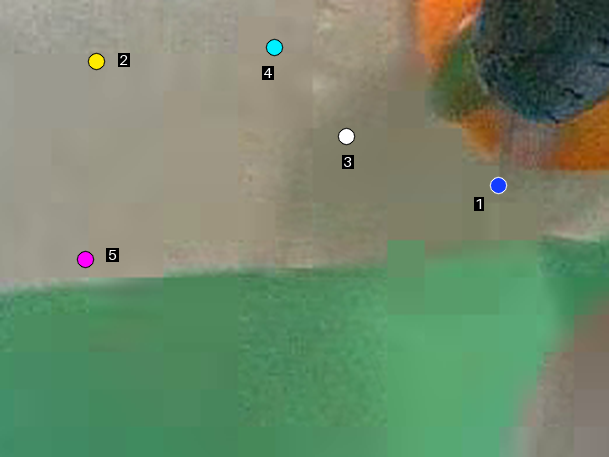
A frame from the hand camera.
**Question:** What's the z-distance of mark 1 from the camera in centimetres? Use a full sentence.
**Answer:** The distance from the camera to mark 1 comes out to 42.4 centimeters.

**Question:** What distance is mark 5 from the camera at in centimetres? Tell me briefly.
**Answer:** Mark 5 lies at roughly 43.3 centimeters from the camera.

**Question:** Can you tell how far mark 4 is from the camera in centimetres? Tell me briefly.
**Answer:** The image puts mark 4 at a depth of 31.2 centimeters.

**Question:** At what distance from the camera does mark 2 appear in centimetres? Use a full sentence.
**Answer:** The estimated depth of mark 2 from the camera is 30.6 centimeters.

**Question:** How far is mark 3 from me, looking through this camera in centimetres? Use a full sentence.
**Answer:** In this image, the depth of mark 3 is roughly 36.9 centimeters.

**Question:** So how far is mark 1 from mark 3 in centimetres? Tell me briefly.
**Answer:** Going straight from mark 1 to mark 3 covers 9.0 centimeters.

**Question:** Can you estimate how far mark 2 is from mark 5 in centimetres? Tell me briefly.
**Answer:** The distance from mark 5 to mark 2 is 14.8 centimeters.

